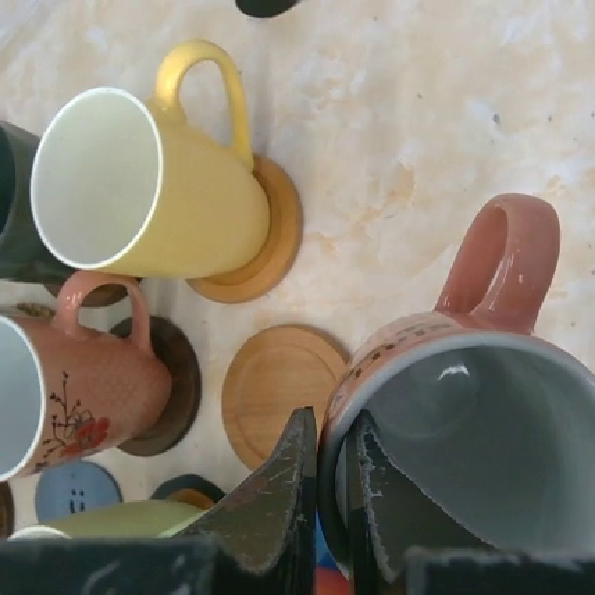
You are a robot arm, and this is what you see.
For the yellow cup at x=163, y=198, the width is 109 millimetres.
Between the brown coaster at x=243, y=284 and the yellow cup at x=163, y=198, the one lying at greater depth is the brown coaster.
